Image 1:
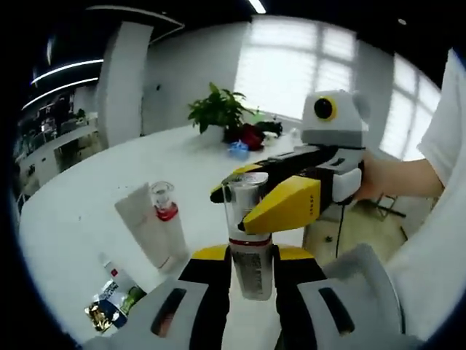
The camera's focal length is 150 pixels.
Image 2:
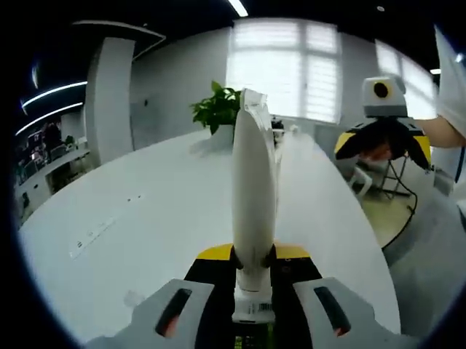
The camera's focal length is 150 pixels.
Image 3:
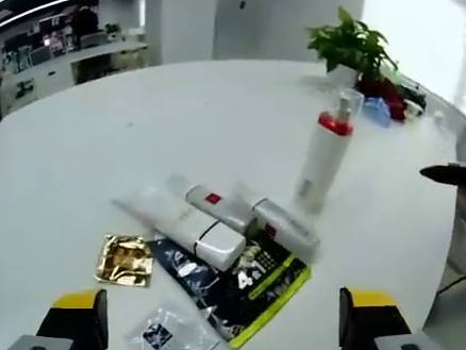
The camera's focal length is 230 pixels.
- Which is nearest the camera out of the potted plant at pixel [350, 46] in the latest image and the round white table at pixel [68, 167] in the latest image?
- The round white table
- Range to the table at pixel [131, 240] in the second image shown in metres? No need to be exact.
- 0.2m
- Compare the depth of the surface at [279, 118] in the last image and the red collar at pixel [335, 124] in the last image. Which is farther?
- The surface at [279, 118] in the last image
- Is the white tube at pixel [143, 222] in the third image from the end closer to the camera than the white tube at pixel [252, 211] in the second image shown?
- No
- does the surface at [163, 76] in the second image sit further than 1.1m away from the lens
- Yes
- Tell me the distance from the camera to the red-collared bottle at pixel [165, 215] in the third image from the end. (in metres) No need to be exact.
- 0.2m
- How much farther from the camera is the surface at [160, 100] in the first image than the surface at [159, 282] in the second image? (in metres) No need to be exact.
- 2.2m
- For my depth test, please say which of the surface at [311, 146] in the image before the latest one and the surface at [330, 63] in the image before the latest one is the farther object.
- The surface at [330, 63] in the image before the latest one
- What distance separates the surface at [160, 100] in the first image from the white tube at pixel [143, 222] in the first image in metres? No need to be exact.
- 3.2m
